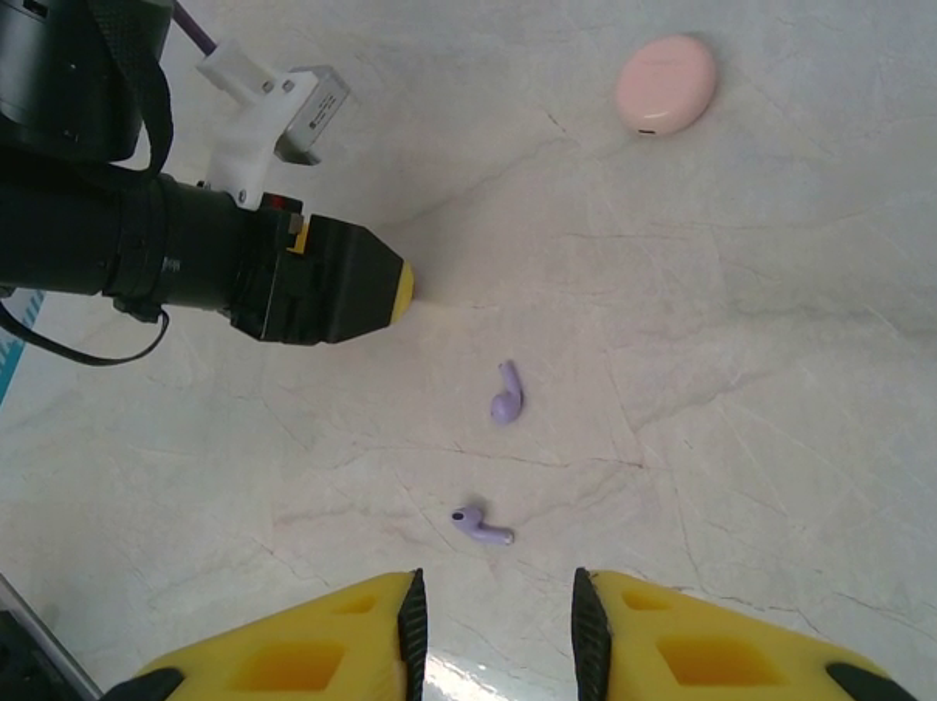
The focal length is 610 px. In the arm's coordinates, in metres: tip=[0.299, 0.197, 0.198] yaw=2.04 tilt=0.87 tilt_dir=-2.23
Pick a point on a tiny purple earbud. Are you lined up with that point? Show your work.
Tiny purple earbud: pixel (470, 519)
Where the gripper would land if lowered straight down: (706, 575)
Offset right in the image ≈ -0.107 m
Offset up in the image ≈ 0.027 m
Image right, in the arm's axes = (cos(yaw), sin(yaw)) = (cos(2.04), sin(2.04)) = (-0.452, 0.892)
Image up, in the arm's axes = (-sin(yaw), cos(yaw)) = (-0.892, -0.452)
Move = offset right × image right + offset up × image up = -0.107 × (-0.452, 0.892) + 0.027 × (-0.892, -0.452) = (0.024, -0.108) m
Target = tip + move = (0.299, 0.197) + (0.024, -0.108) = (0.323, 0.089) m
Distance to move = √(0.024² + (-0.108)²) = 0.111 m
Lined up (within 0.02 m)? 0.111 ≥ 0.02, so no
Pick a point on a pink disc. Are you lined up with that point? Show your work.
Pink disc: pixel (666, 85)
Where the gripper would land if lowered straight down: (706, 575)
Offset right in the image ≈ 0.012 m (measured parallel to the ground, though from here the point appears left of the landing spot)
Offset up in the image ≈ 0.224 m
Image right, in the arm's axes = (cos(yaw), sin(yaw)) = (cos(2.04), sin(2.04)) = (-0.452, 0.892)
Image up, in the arm's axes = (-sin(yaw), cos(yaw)) = (-0.892, -0.452)
Move = offset right × image right + offset up × image up = 0.012 × (-0.452, 0.892) + 0.224 × (-0.892, -0.452) = (-0.205, -0.091) m
Target = tip + move = (0.299, 0.197) + (-0.205, -0.091) = (0.094, 0.106) m
Distance to move = √((-0.205)² + (-0.091)²) = 0.224 m
Lined up (within 0.02 m)? 0.224 ≥ 0.02, so no
